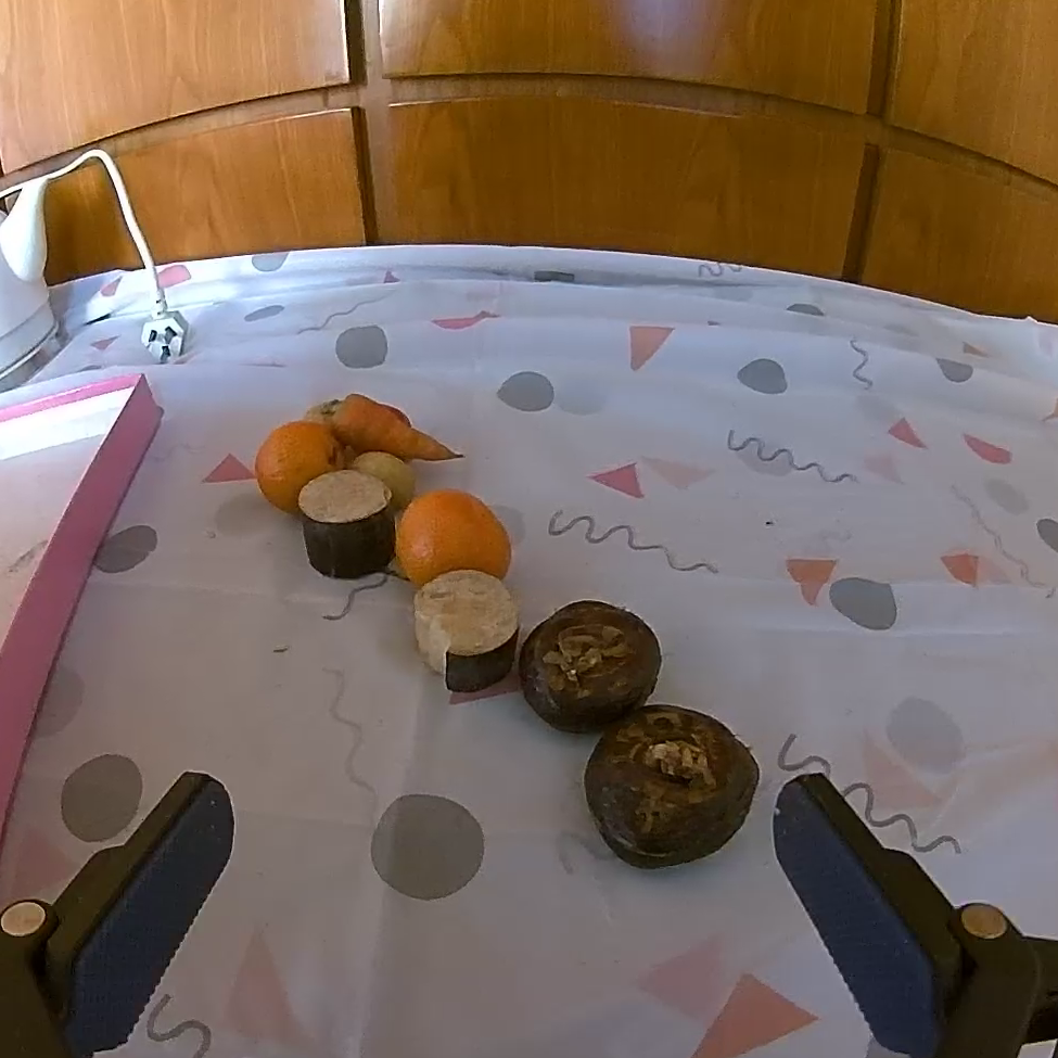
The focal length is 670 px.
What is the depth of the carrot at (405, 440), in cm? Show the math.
Real span ≈ 5.6 cm
Edges: (330, 411), (451, 458)
Apparent span = √((451 - 330)² + (458 - 411)²) = 130 px
Distance = focal length × real span / apparent span = 670 × 5.6 / 130 = 28.9 cm
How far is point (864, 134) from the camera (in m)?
0.365
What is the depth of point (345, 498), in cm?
24.1
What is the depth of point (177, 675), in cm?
20.6
